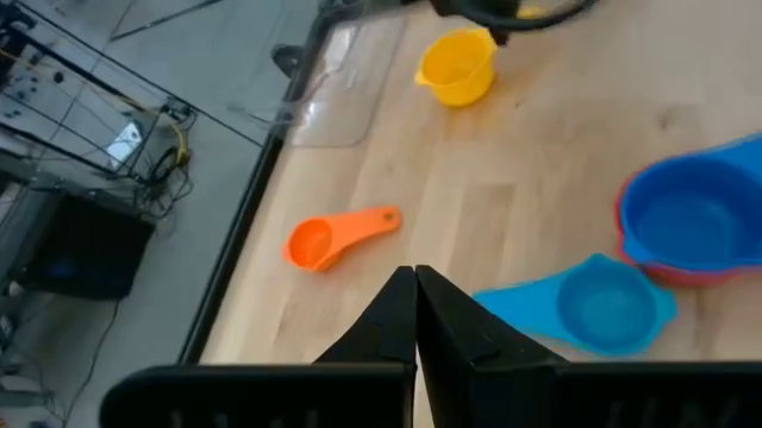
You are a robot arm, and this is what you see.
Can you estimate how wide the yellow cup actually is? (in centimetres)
Just about 8 centimeters.
